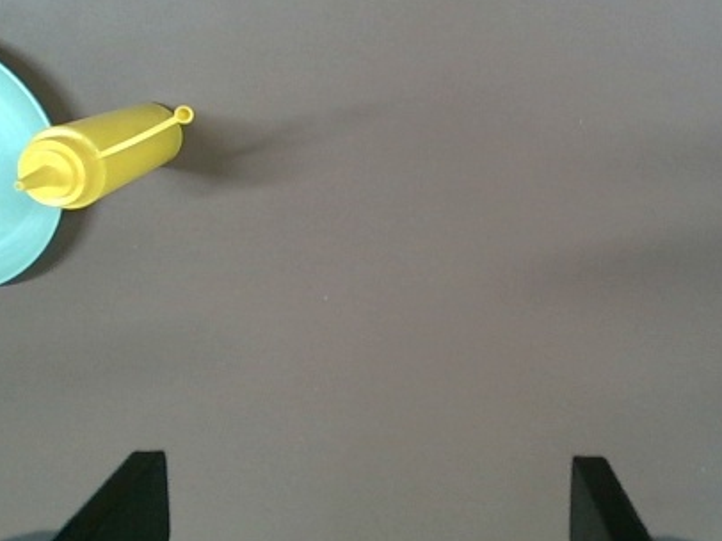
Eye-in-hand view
The z-distance from the camera to the surface at [626, 182] is 51 cm.
The z-distance from the camera to the surface at [120, 24] is 50 cm.
The z-distance from the camera to the surface at [593, 234] is 53 cm.
The z-distance from the camera to the surface at [616, 59] is 48 cm.
The z-distance from the camera to the surface at [331, 383] is 59 cm.
The z-distance from the camera to the surface at [185, 4] is 50 cm.
The 3D distance between the surface at [120, 24] and the surface at [593, 234] comes to 39 cm.
